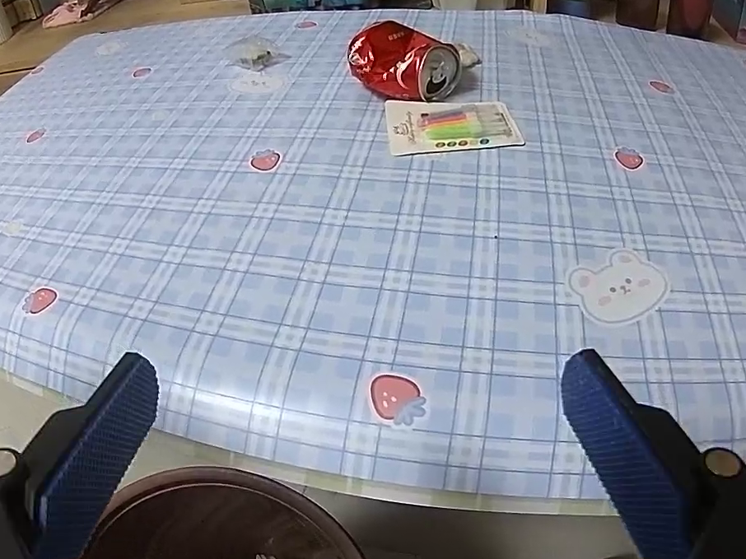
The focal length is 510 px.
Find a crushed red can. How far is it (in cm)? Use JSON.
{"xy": [394, 59], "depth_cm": 43.4}
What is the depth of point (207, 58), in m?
0.595
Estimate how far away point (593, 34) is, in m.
0.565
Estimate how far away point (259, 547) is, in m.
0.469
